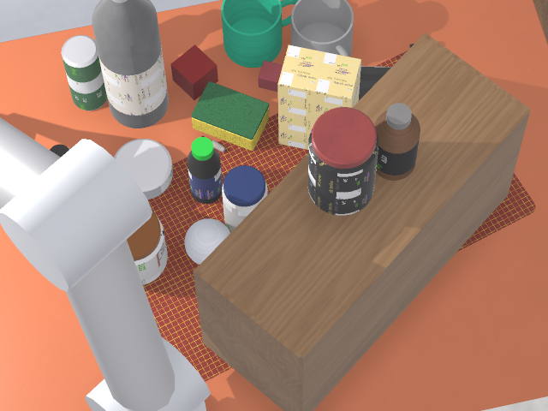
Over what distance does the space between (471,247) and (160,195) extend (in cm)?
44.8

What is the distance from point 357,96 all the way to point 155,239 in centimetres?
35.4

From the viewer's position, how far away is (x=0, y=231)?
236.4 cm

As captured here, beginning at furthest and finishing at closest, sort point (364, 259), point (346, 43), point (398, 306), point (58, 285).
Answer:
1. point (346, 43)
2. point (398, 306)
3. point (364, 259)
4. point (58, 285)

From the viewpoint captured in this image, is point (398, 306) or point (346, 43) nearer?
point (398, 306)

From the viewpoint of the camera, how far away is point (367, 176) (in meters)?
2.012

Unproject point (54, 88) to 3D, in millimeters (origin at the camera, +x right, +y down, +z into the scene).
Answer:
(-325, -173, 2463)

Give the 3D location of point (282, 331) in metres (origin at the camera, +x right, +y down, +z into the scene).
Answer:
(0.011, 0.154, 2.025)

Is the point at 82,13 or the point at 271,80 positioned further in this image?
the point at 82,13

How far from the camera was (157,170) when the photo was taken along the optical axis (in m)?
2.364

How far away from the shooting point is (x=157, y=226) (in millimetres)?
2257

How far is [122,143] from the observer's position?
242.3 centimetres

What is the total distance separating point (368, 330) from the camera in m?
2.208

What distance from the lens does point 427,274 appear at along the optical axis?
228.2cm

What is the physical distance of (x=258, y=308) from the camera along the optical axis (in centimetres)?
203.8

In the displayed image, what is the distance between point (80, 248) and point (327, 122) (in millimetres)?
424

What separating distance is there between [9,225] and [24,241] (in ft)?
0.072
